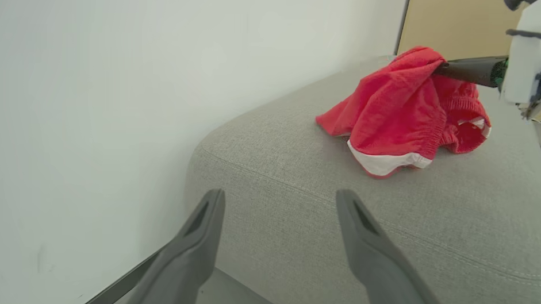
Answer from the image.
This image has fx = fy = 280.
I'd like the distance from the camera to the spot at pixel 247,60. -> Approx. 68.7 cm
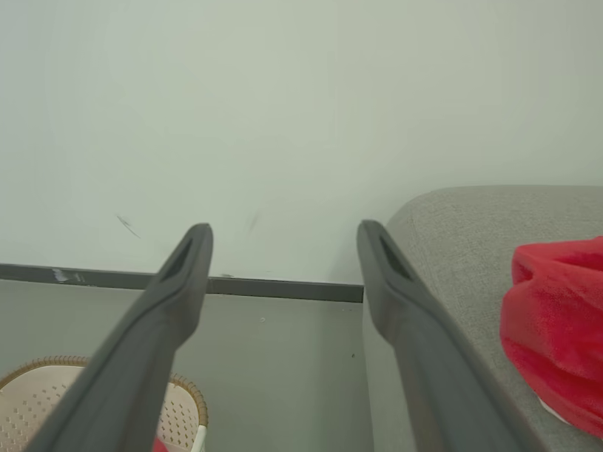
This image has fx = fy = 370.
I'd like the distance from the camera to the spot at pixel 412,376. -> Approx. 7.4 cm
